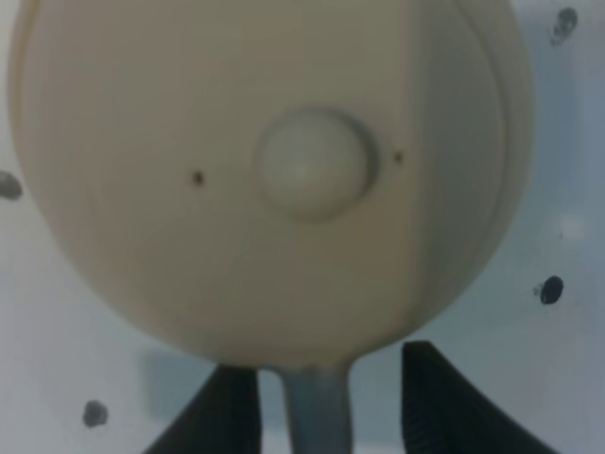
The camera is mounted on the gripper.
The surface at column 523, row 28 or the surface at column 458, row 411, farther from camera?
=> surface at column 523, row 28
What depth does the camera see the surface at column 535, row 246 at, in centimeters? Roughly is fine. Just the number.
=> 16
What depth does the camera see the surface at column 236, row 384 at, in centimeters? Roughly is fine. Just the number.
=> 10
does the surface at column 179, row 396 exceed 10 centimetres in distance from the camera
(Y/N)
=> Y.
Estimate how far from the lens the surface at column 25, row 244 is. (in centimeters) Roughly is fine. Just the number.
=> 14
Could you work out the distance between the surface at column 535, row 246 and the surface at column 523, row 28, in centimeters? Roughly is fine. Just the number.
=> 6
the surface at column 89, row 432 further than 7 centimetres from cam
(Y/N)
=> Y.
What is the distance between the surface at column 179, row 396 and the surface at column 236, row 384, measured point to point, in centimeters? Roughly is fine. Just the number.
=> 7
